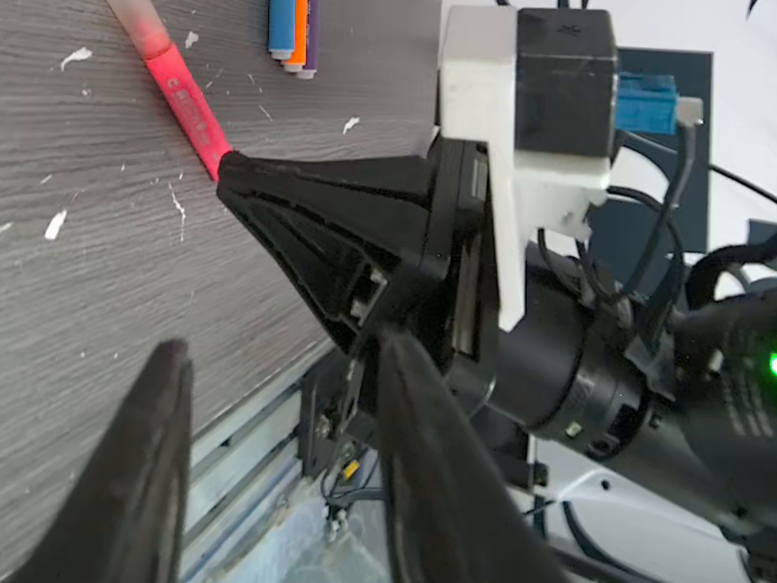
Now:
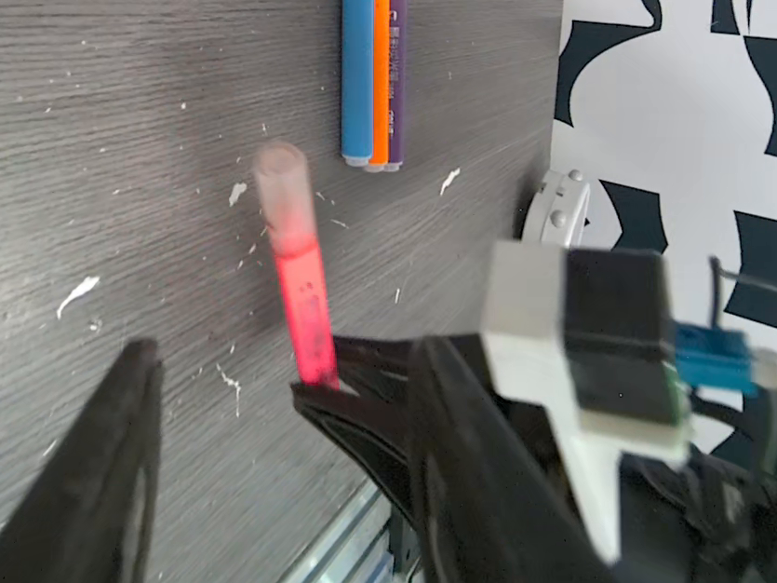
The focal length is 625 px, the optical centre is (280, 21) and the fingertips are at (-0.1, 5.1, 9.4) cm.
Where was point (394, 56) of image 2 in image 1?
out of view
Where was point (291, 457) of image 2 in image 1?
[222, 308]
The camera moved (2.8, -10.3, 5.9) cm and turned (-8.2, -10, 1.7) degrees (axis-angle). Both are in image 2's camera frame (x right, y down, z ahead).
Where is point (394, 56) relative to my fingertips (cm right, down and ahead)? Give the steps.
Same point in image 1: out of view, so can't triangulate
Estimated depth ≈ 33.4 cm
Right of the camera ≈ 6.0 cm
Down from the camera ≈ 1.7 cm
From the fingertips = (right, down, depth) - fingertips = (6.0, 1.7, 33.4) - (-0.1, 5.1, 9.4) = (6.1, -3.4, 24.0) cm
Between the fingers? no
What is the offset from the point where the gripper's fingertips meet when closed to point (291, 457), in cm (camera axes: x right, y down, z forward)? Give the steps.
Same point in image 1: (222, 308)
Lens distortion: small
Without the rotation = (222, 308) rotated by (8.2, 10, -1.7) degrees = (339, 206)
Parallax in y = 206 - 457 = -251 px
Pixels from centre = 206 - 21 = 185 px
Depth = (focal length * move down - pixels from centre * move ahead) / parallax = (625 * (-10.3) - 185 * 5.9) / (-251) = (-6437.5 - 1091.5) / (-251) = -7529 / (-251) = 30.0 cm
Right of the camera ≈ 0.5 cm
Down from the camera ≈ 19.6 cm
From the fingertips = (right, down, depth) - fingertips = (0.5, 19.6, 30.0) - (-0.1, 5.1, 9.4) = (0.6, 14.5, 20.6) cm
Between the fingers? no
